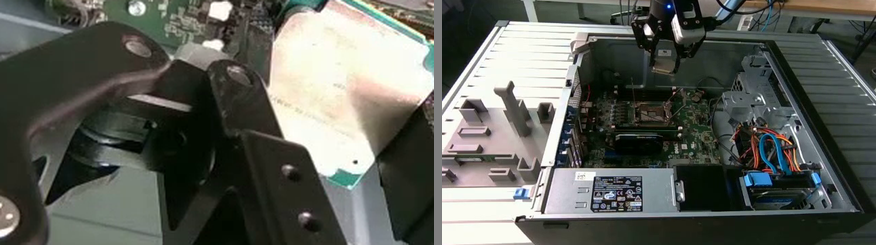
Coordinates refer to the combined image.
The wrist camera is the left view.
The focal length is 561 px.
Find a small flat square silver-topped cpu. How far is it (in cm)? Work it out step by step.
Position in the image: (344, 81)
Endpoints: (271, 48), (403, 123)
Apparent size = √((403 - 271)² + (123 - 48)²) = 152 px
Actual size ≈ 4.0 cm
Depth = focal length × actual size / apparent size = 561 × 4.0 / 152 = 14.8 cm
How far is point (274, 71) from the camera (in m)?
0.142
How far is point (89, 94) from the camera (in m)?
0.092
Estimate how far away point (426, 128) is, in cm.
13.9
